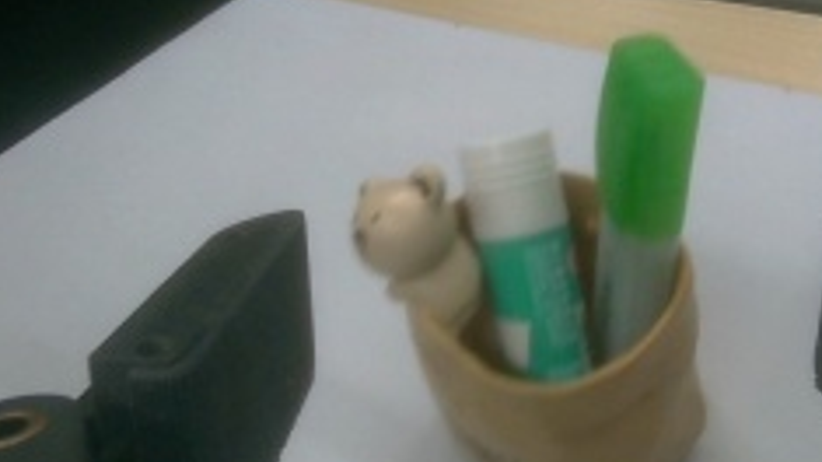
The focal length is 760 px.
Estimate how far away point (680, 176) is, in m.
0.163
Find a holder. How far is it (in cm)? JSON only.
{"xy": [578, 425], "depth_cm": 17.6}
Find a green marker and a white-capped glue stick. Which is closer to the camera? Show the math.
Green marker: pixel (645, 162), depth ~ 16.0 cm
White-capped glue stick: pixel (529, 257), depth ~ 19.5 cm
Compare the depths: 16.0 < 19.5
Answer: green marker
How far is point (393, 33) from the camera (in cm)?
45.9
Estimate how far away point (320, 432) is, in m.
0.264
